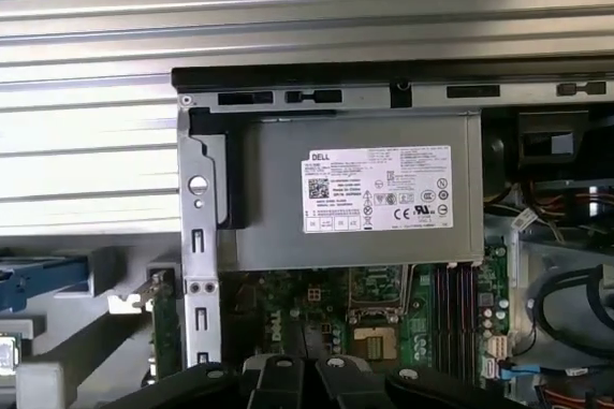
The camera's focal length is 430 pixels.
If a divider is placed between the power supply at <356, 196> and the ram at <453, 322>, on which side of it in the image does the power supply at <356, 196> end up, left or right? Answer in JSON.

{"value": "left"}

If you reflected this image in a mirror held along its side edge, would the reflection show the ram at <453, 322> to the right or left of the power supply at <356, 196>? Answer in JSON.

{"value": "left"}

By the rule that equal-sized things look smaller with distance, which of two equal-sized objects at these positions would seem largest, the power supply at <356, 196> or the ram at <453, 322>? Answer in JSON.

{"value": "the power supply"}

